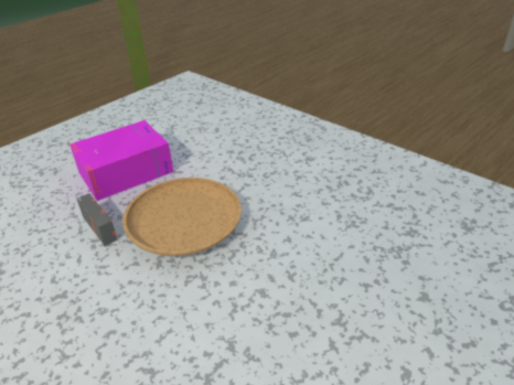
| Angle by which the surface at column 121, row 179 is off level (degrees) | 90 |
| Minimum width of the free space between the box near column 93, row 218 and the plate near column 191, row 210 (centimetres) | 1 |
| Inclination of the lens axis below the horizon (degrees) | 37 |
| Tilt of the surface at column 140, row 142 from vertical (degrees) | 90 |
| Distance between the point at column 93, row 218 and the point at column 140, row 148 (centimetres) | 13 |
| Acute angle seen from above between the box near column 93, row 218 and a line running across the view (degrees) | 51 |
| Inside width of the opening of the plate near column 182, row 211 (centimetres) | 13 |
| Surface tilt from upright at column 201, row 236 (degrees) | 90 |
